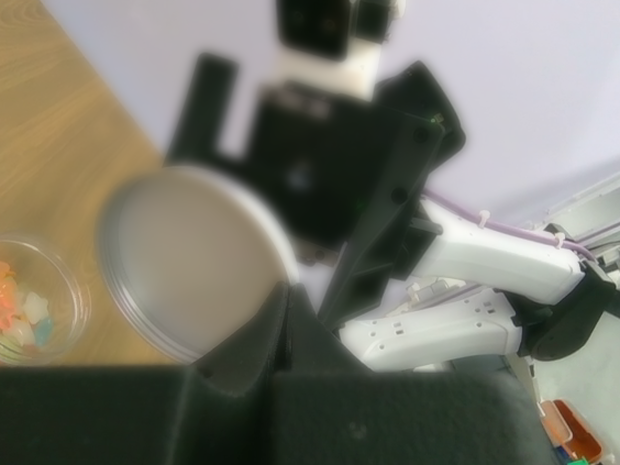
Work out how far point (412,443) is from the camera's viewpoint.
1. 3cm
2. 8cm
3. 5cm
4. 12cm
1. 3cm
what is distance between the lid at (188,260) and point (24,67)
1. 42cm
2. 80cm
1. 42cm
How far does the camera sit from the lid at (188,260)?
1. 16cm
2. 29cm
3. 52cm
1. 16cm
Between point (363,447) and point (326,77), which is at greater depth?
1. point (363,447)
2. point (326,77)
2. point (326,77)
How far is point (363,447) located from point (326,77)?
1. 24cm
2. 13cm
1. 24cm
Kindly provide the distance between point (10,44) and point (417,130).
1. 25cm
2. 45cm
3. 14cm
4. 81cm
2. 45cm
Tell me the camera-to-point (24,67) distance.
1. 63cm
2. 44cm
2. 44cm
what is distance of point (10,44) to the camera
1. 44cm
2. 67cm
1. 44cm
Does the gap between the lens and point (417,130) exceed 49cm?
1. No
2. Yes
1. No
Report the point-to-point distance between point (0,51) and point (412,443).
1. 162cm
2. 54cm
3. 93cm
2. 54cm
